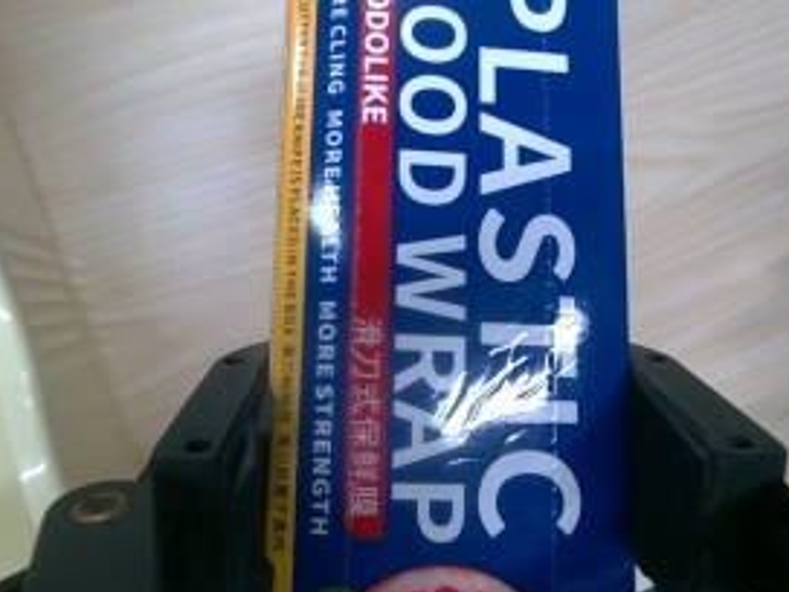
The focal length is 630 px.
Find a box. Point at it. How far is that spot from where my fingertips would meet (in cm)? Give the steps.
Where the fingertips would meet: at (431, 390), depth ≈ 11.4 cm
Box: at (451, 558), depth ≈ 8.6 cm
Ahead = object depth - fingertip depth = 8.6 - 11.4 = -2.8 cm
Right of the fingertips ≈ 0.0 cm
Down from the fingertips ≈ 2.1 cm
Total distance = sqrt(ahead^2 + right^2 + down^2) = sqrt((-2.8)^2 + 0.0^2 + 2.1^2) = 3.5 cm
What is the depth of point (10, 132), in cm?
28.7
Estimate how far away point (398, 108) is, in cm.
9.7
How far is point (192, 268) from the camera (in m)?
0.31
